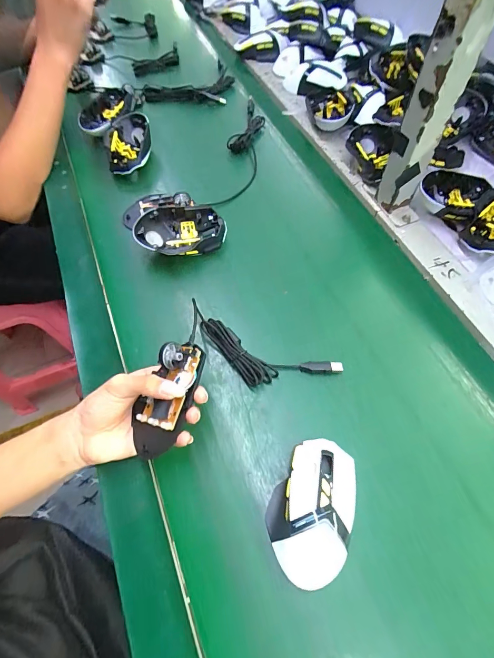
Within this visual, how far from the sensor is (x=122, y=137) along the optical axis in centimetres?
58.4

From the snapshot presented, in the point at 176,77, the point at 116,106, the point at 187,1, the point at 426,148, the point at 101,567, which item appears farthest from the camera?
the point at 187,1

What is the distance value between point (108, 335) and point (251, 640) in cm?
34.6

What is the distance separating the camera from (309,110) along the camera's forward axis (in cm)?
63.2

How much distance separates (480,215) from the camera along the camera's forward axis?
45.8 centimetres

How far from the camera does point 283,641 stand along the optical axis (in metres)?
0.294

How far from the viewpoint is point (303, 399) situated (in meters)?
0.384

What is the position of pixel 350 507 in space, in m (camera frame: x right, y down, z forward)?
(0.094, 0.162, 0.311)

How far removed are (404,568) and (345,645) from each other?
7.9 cm

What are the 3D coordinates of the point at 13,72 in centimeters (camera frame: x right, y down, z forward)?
(-49.4, -54.4, 72.6)

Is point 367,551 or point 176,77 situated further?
point 176,77

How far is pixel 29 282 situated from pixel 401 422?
75.3 cm

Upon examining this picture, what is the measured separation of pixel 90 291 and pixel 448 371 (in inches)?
18.19

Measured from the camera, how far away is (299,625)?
0.298 metres

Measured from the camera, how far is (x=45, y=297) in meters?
0.764

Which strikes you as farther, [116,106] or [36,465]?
[116,106]

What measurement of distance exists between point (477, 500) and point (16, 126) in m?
0.748

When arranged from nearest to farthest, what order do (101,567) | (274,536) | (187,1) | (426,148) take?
(274,536), (101,567), (426,148), (187,1)

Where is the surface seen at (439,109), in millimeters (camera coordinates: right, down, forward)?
(211, -240, 375)

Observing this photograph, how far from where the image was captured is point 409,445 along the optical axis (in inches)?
14.12

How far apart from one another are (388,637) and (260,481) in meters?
0.158

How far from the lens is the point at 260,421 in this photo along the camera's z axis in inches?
14.67

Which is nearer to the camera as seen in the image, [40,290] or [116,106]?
[116,106]
